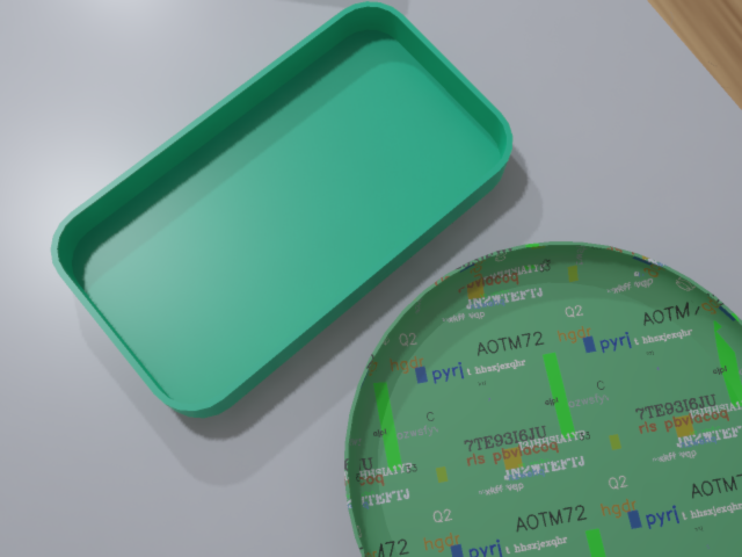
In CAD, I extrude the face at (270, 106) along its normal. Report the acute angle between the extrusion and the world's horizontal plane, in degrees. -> 90 degrees
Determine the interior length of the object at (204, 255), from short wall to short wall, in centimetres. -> 14.4cm
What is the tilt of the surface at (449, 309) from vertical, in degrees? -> 60 degrees
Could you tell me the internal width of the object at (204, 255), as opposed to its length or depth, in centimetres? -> 7.7cm
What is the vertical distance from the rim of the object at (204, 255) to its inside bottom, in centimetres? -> 1.5cm
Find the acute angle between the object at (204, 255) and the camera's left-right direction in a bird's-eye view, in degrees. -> 41 degrees
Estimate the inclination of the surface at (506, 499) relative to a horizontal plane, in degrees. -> 0 degrees
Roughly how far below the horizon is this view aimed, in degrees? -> 73 degrees
